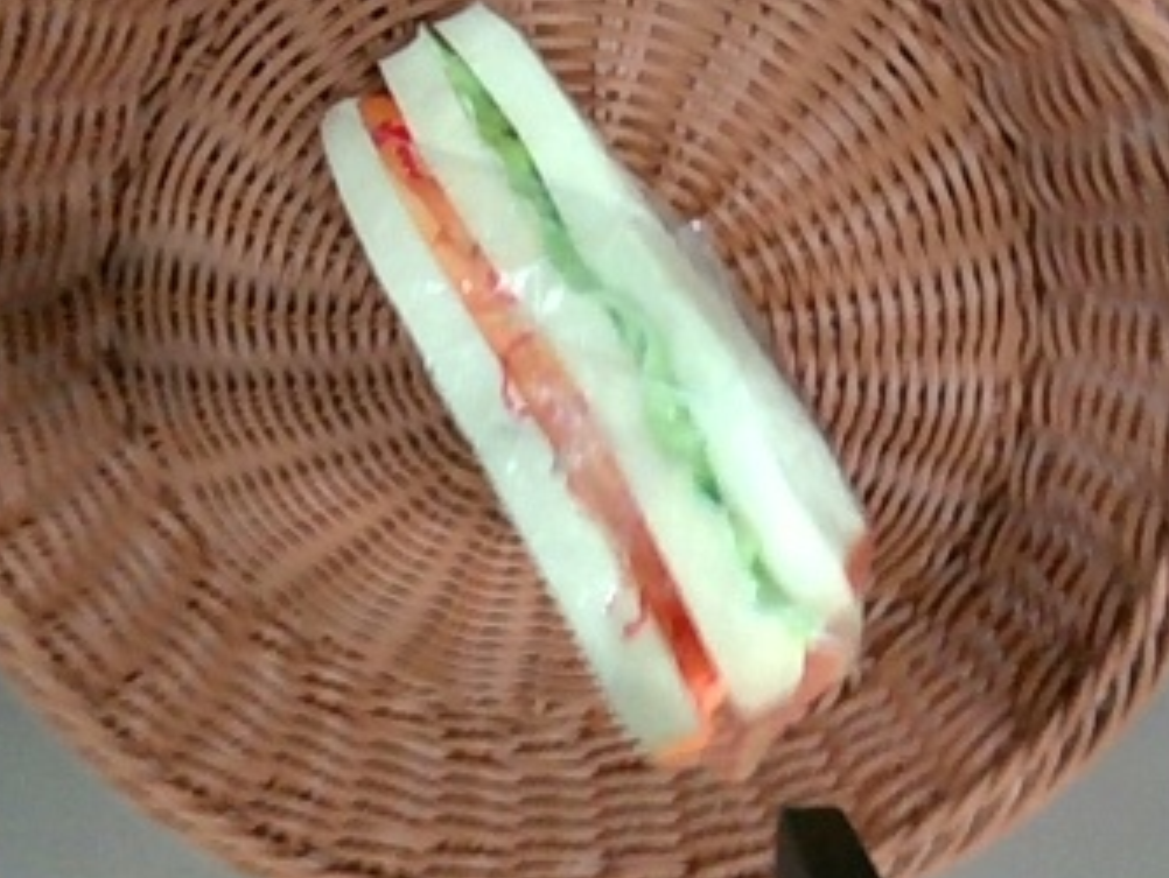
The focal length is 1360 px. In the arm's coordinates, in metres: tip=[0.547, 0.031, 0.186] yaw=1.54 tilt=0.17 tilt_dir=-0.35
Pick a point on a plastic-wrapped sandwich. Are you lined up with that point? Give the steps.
Plastic-wrapped sandwich: at (670, 480)
Where the gripper would land: (524, 532)
Offset right in the picture ≈ 0.026 m
Offset up in the picture ≈ 0.012 m
Picture right, in the arm's axes = (cos(yaw), sin(yaw)) = (cos(1.54), sin(1.54)) = (0.031, 1.000)
Picture up, in the arm's axes = (-sin(yaw), cos(yaw)) = (-1.000, 0.031)
Move = offset right * picture right + offset up * picture up = 0.026 * (0.031, 1.000) + 0.012 * (-1.000, 0.031) = (-0.011, 0.026) m
Goal = tip + move = (0.547, 0.031) + (-0.011, 0.026) = (0.536, 0.057) m
Distance to move = sqrt((-0.011)^2 + 0.026^2) = 0.028 m
Lined up (within 0.02 m)? 0.028 >= 0.02, so no
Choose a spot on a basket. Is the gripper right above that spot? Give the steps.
Basket: at (894, 33)
Where the gripper would land: (524, 532)
Offset right in the picture ≈ 0.075 m
Offset up in the picture ≈ 0.077 m
Picture right, in the arm's axes = (cos(yaw), sin(yaw)) = (cos(1.54), sin(1.54)) = (0.031, 1.000)
Picture up, in the arm's axes = (-sin(yaw), cos(yaw)) = (-1.000, 0.031)
Move = offset right * picture right + offset up * picture up = 0.075 * (0.031, 1.000) + 0.077 * (-1.000, 0.031) = (-0.075, 0.077) m
Goal = tip + move = (0.547, 0.031) + (-0.075, 0.077) = (0.472, 0.108) m
Distance to move = sqrt((-0.075)^2 + 0.077^2) = 0.107 m
Lined up (within 0.02 m)? 0.107 >= 0.02, so no
